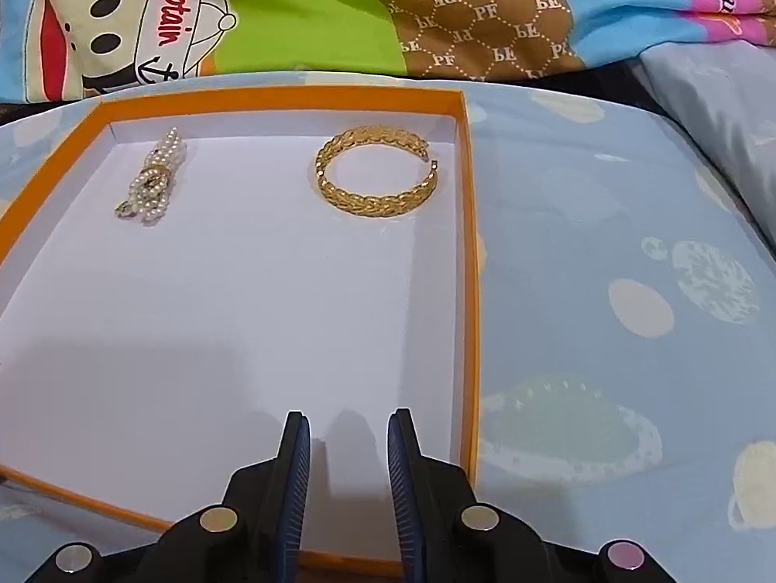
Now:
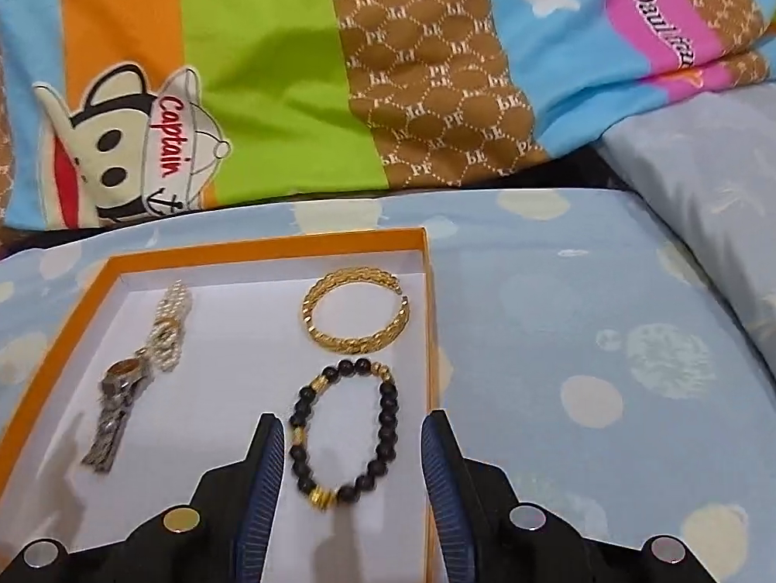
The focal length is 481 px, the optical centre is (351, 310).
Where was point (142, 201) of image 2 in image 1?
[133, 69]
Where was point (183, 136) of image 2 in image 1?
[186, 6]
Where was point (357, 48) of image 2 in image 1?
out of view
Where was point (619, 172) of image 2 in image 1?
[654, 94]
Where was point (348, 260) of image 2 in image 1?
[371, 117]
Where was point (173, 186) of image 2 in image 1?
[169, 55]
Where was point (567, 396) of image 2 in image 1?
[615, 298]
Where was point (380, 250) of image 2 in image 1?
[408, 111]
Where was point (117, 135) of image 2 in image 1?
[114, 1]
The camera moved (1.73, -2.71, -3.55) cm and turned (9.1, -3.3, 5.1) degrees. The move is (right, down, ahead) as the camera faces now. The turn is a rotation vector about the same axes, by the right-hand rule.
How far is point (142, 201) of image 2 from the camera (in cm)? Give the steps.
Match in image 1: (133, 69)
Lens distortion: too large to triangulate
Estimated depth ≈ 40.6 cm
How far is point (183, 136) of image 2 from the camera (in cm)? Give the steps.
Match in image 1: (186, 6)
Lens distortion: too large to triangulate
Estimated depth ≈ 42.0 cm
